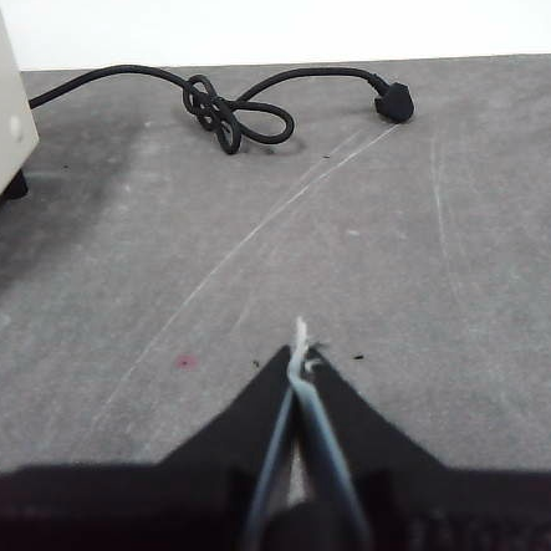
### The plug at (x=396, y=101) width, in cm?
3.2

